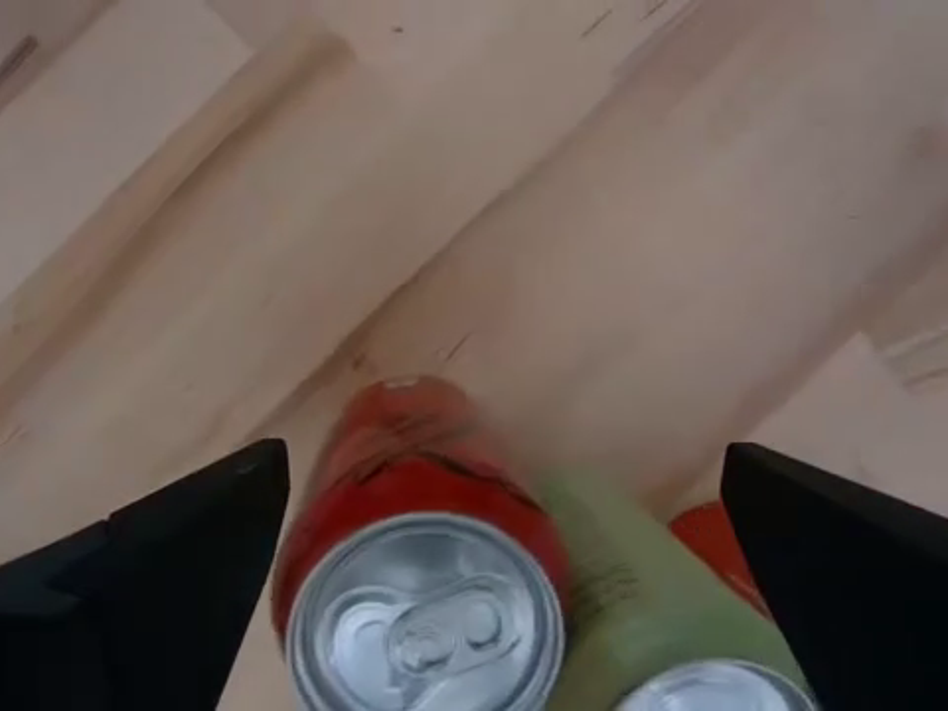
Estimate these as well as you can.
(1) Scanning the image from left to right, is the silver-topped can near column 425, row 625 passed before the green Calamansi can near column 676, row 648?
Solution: yes
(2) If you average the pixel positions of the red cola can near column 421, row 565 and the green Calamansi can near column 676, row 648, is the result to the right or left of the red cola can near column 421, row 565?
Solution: right
